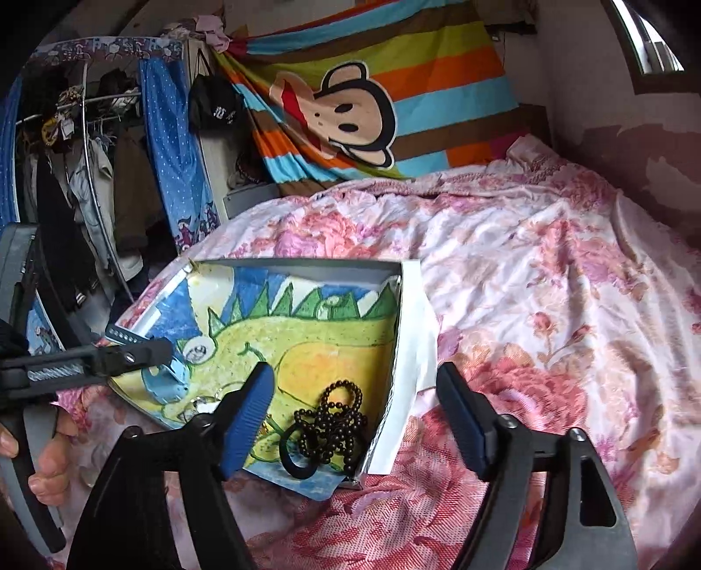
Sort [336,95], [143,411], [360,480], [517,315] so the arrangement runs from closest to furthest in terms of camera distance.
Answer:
[360,480] < [143,411] < [517,315] < [336,95]

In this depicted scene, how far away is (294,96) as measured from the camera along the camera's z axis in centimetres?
118.5

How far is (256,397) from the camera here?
9.1 centimetres

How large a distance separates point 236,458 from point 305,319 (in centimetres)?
24.2

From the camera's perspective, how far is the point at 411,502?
0.13 metres

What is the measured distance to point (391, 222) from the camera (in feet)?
2.22

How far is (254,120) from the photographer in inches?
41.29

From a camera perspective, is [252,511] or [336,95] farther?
[336,95]

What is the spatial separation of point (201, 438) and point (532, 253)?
499 millimetres

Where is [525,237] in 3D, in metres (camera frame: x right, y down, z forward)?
(0.354, -0.119, 0.460)

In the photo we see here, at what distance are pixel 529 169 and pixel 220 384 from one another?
135.4cm

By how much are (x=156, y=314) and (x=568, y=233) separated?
2.580ft

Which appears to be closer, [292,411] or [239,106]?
[292,411]

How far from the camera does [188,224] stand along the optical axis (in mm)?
1002

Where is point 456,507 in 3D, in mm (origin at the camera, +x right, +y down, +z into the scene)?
(61, 124, 113)

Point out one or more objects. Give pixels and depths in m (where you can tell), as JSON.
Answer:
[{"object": "black hair tie", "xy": [294, 461]}, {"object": "pink floral bedspread", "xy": [548, 306], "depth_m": 0.274}, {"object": "clothes rack", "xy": [90, 177]}, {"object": "bead string", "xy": [333, 421]}, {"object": "tray", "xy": [307, 262], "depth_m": 0.349}]

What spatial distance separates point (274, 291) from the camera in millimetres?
346

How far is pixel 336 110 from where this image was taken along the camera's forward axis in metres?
1.24
